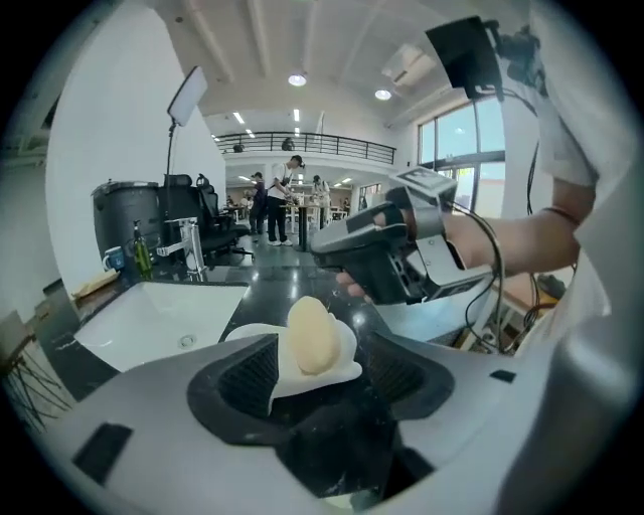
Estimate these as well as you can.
[INFO] closest to lens, the point at (429,281) or the point at (212,226): point at (429,281)
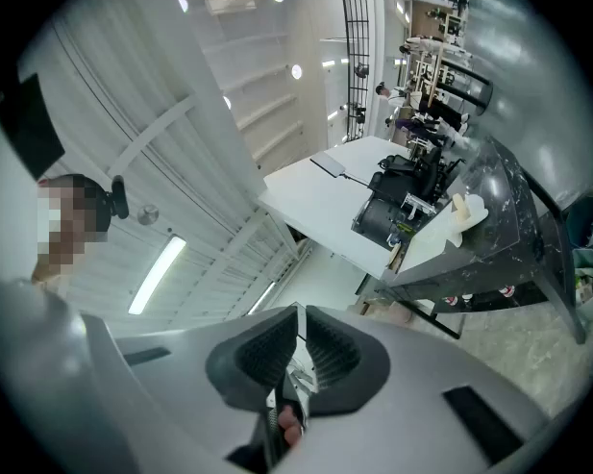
[INFO] closest to lens, the point at (203,124) or the point at (308,265): point at (203,124)
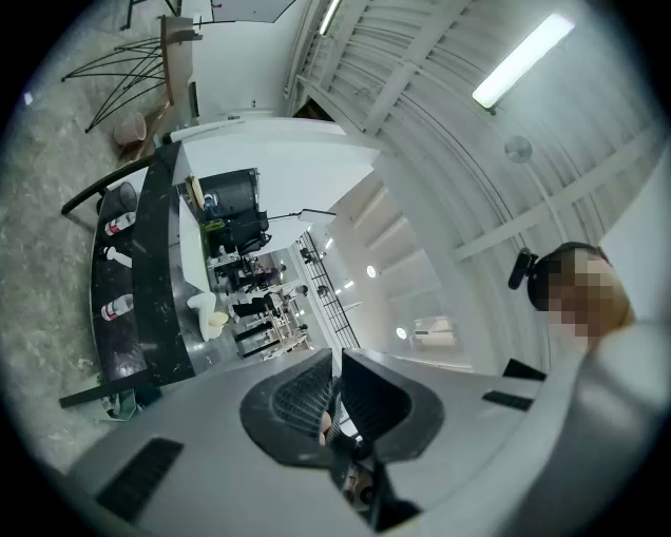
[INFO] closest to lens, the point at (230,195) or the soap near (216,324): soap near (216,324)
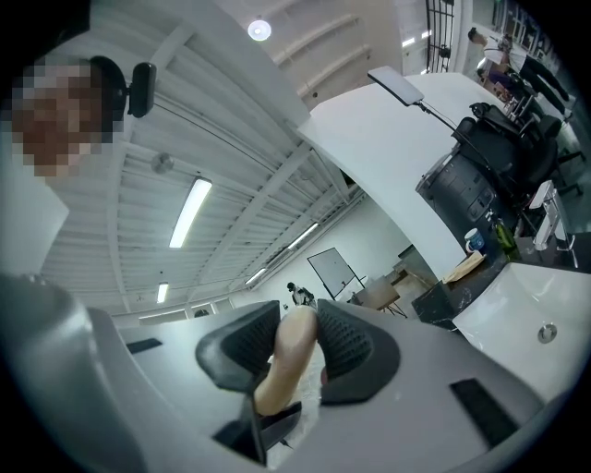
[INFO] closest to lens, the point at (294,152) or the point at (319,236): point at (294,152)
